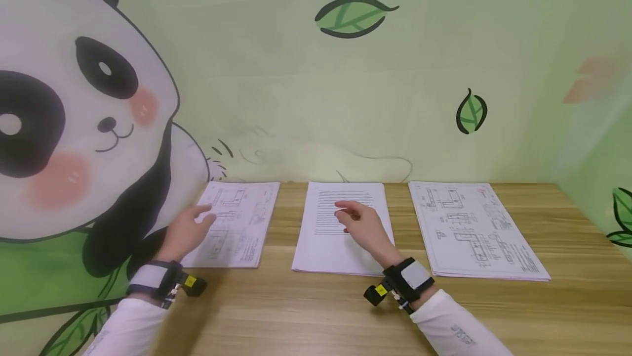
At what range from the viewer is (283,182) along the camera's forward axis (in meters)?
0.769

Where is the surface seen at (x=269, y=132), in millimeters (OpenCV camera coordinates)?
(-132, -132, 661)

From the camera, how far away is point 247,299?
49.5 cm

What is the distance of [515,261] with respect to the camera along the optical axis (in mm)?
514

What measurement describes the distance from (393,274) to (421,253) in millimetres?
195

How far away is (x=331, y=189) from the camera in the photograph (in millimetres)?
725

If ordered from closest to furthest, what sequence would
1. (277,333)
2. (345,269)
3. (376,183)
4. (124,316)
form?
(124,316)
(277,333)
(345,269)
(376,183)

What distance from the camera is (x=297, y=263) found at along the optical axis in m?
0.540

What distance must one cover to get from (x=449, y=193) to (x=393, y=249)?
1.194ft

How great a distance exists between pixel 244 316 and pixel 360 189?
1.418 feet

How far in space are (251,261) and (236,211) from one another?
0.180 meters

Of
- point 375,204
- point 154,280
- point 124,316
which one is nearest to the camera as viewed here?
point 124,316

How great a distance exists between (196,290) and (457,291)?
462 millimetres

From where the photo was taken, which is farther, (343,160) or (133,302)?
(343,160)

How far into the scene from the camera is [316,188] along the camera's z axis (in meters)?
0.729

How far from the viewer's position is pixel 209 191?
2.461 feet

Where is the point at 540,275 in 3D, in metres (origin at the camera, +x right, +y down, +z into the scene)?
(0.417, 0.205, 0.485)

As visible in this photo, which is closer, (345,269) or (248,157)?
(345,269)

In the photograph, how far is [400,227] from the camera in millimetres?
684

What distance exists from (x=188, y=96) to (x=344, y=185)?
18.67 inches

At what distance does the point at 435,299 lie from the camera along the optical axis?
365 mm

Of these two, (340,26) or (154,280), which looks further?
(340,26)

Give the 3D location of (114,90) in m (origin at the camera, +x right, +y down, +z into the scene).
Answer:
(-0.382, -0.180, 0.475)
